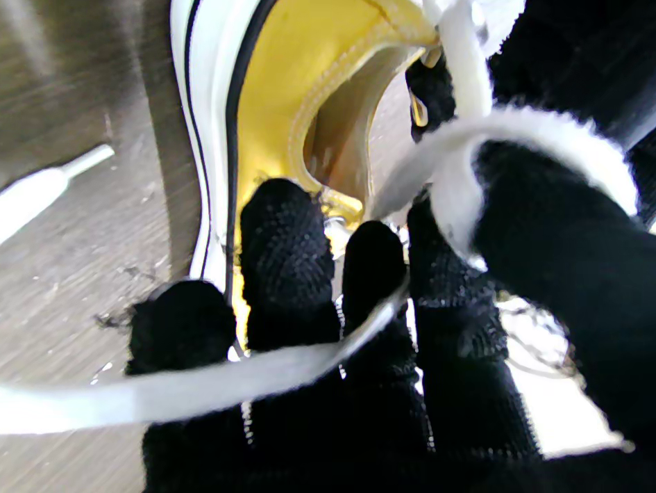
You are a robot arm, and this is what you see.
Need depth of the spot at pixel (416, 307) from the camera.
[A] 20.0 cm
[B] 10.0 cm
[B]
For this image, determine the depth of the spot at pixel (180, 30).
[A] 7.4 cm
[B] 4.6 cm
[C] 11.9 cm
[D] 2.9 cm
[C]
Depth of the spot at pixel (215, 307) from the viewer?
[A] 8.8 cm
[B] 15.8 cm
[A]
